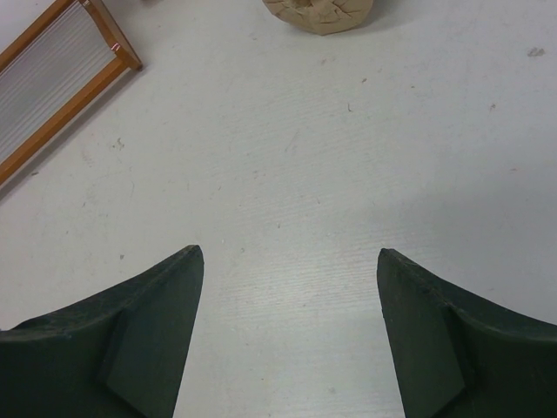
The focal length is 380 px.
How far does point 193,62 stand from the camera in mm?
411

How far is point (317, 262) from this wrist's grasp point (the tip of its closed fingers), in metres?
0.15

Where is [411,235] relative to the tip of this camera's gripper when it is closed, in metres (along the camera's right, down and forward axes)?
(0.094, 0.002, 0.125)

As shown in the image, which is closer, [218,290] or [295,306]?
[295,306]

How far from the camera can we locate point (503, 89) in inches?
10.89

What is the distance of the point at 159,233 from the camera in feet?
1.20

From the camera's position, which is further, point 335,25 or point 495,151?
point 335,25

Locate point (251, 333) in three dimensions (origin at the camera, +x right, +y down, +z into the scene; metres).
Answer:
(-0.021, 0.099, 0.302)

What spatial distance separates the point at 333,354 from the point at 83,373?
0.23 metres

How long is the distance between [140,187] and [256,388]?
225 millimetres

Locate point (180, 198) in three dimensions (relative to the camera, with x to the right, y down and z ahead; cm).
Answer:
(-9.3, -1.0, 36.6)

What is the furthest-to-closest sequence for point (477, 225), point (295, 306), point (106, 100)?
point (106, 100)
point (295, 306)
point (477, 225)

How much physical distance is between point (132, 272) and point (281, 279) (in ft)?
0.50

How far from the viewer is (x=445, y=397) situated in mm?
81

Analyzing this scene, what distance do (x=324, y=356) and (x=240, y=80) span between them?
10.52 inches

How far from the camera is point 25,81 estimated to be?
0.50m

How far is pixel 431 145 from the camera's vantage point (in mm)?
287

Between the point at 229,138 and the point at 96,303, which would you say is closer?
the point at 96,303

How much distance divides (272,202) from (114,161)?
199 millimetres

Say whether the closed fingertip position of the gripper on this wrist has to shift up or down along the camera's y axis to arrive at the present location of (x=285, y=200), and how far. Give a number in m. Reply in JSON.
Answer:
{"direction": "up", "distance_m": 0.025}

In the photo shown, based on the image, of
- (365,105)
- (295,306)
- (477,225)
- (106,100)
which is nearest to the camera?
(477,225)

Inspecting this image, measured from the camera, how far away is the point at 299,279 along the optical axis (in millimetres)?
298

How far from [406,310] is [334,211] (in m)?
0.20

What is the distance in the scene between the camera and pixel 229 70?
388 mm

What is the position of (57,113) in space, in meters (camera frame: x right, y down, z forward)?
(-0.252, -0.109, 0.442)

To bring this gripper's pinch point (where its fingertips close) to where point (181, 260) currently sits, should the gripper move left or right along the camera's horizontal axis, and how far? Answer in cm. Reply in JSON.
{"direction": "left", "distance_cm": 3.6}

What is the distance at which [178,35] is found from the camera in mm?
432
